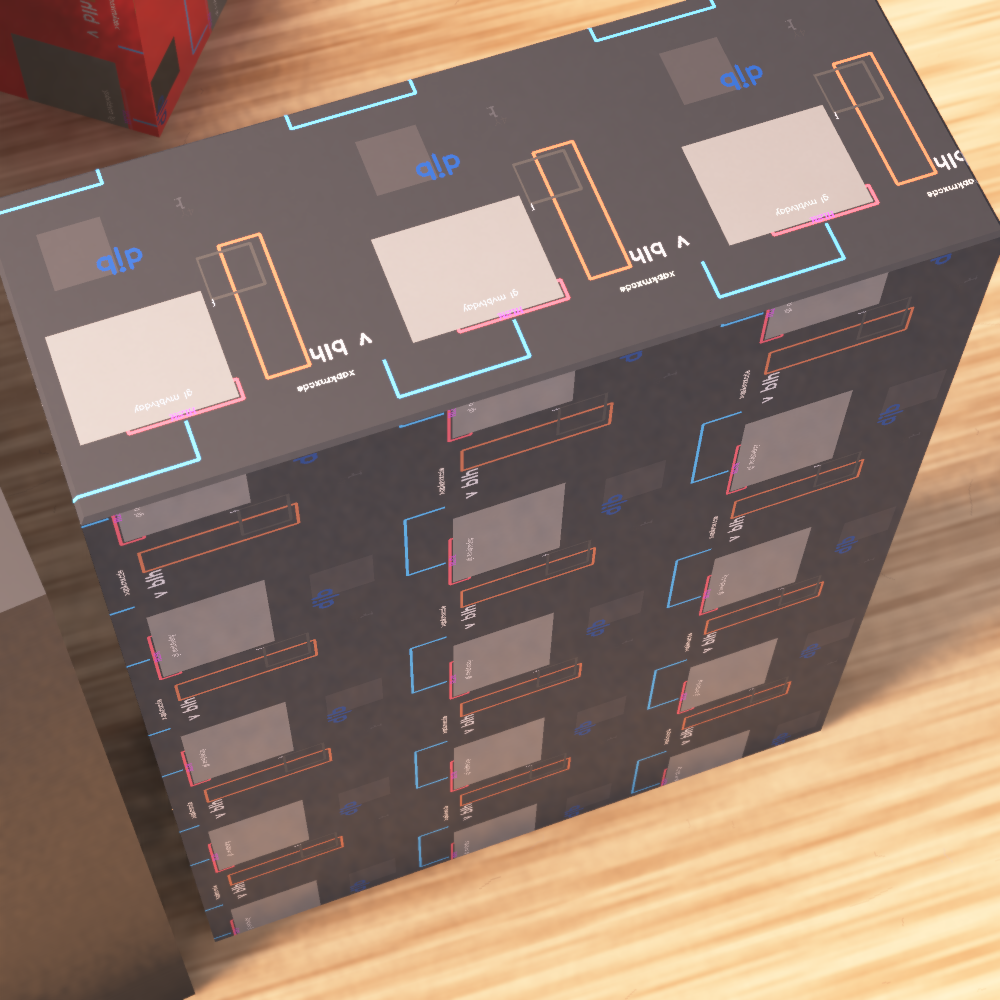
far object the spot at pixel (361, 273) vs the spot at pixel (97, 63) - The spot at pixel (97, 63)
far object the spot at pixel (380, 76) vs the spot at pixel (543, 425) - The spot at pixel (380, 76)
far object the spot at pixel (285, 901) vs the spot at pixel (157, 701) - The spot at pixel (285, 901)
